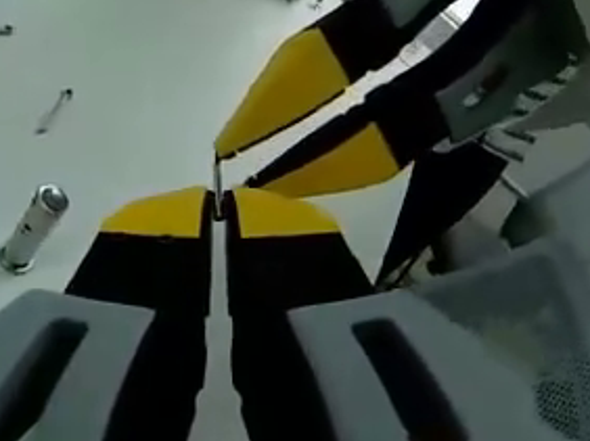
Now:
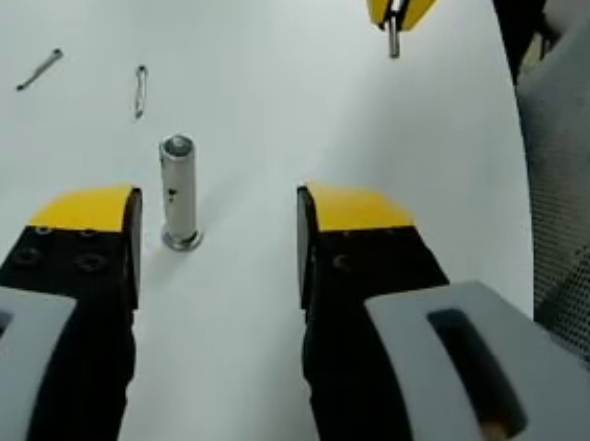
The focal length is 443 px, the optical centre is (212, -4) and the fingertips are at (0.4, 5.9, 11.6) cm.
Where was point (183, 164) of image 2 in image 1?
[51, 216]
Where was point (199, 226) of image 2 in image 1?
[32, 261]
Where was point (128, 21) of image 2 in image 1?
[84, 40]
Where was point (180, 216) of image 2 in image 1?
[23, 246]
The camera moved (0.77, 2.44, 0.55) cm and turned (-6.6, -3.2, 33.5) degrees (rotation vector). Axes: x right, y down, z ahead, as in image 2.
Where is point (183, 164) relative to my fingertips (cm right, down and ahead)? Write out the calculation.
Match in image 1: (51, 216)
Lens distortion: too large to triangulate
Depth ~ 15.4 cm
Right of the camera ~ -1.1 cm
Down from the camera ~ 6.1 cm
From the fingertips = (right, down, depth) - fingertips = (-1.1, 6.1, 15.4) - (0.4, 5.9, 11.6) = (-1.5, 0.2, 3.8) cm
Would the fingertips close on that exact spot? no
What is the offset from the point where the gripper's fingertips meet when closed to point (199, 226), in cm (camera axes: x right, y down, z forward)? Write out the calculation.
Match in image 1: (32, 261)
Lens distortion: large, but it has little effect on this depth
With the camera's turn undone = (32, 261) rotated by (6.6, 3.2, -33.5) degrees = (217, 239)
Parallax in x = 217 - 199 = 18 px
Pixels from centre = 217 - 212 = 5 px
Depth = (focal length * move right - pixels from centre * move ahead) / parallax = (443 * 0.77 - 5 * 0.55) / 18 = (341.11 - 2.75) / 18 = 338.36 / 18 = 18.8 cm
Right of the camera ~ -0.6 cm
Down from the camera ~ 10.8 cm
From the fingertips = (right, down, depth) - fingertips = (-0.6, 10.8, 18.8) - (0.4, 5.9, 11.6) = (-1.0, 4.9, 7.2) cm
Would the fingertips close on that exact spot? no
